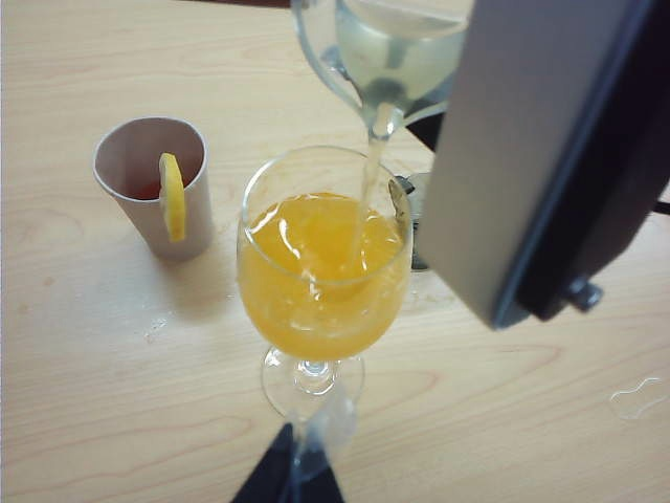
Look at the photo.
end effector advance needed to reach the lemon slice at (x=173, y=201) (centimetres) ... 18.6
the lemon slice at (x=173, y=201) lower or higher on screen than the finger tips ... higher
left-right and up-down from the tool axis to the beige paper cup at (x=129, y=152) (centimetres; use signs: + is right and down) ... (-14.8, 2.4)
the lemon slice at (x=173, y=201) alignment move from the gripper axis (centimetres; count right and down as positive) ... (-9.0, 2.7)
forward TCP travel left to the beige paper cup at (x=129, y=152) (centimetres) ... 26.9
